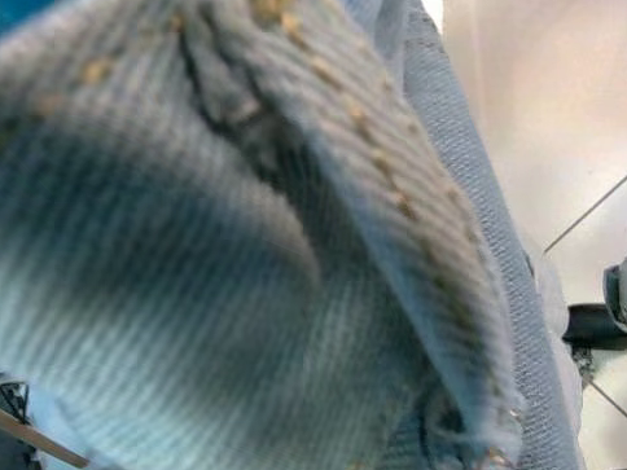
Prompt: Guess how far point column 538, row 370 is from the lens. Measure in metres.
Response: about 0.100 m

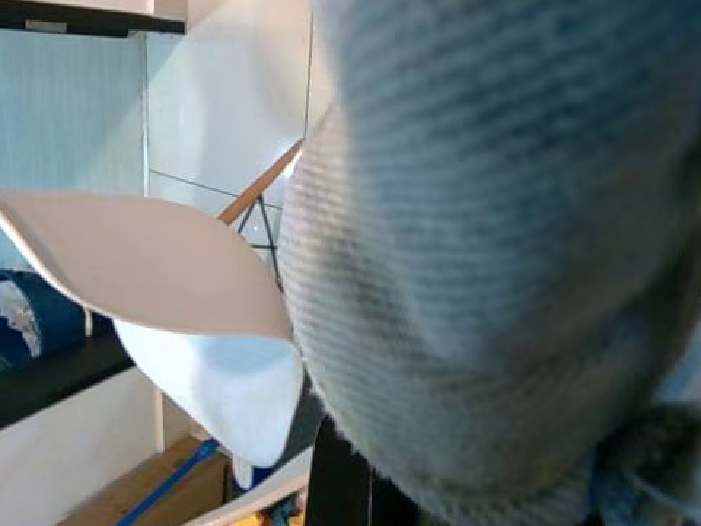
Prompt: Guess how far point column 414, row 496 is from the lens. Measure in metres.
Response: about 0.066 m

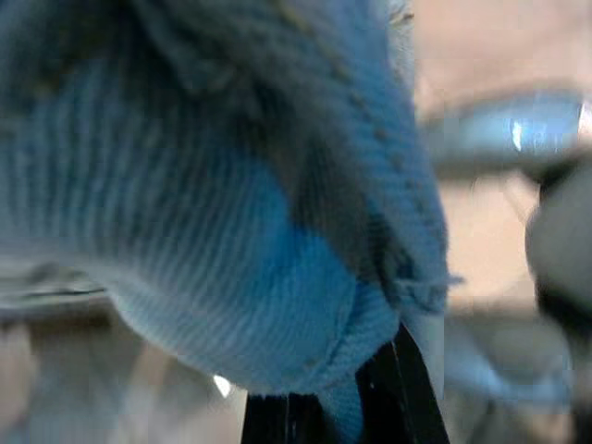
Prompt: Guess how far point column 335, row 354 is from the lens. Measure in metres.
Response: about 0.057 m

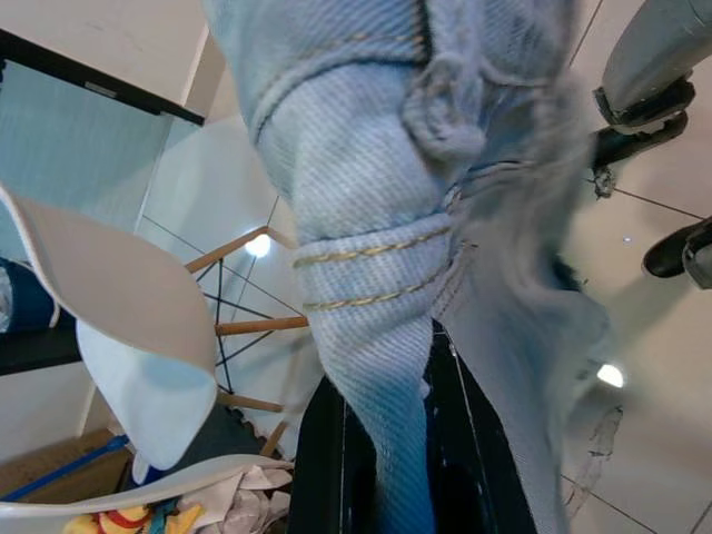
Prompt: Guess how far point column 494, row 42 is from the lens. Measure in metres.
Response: about 0.082 m

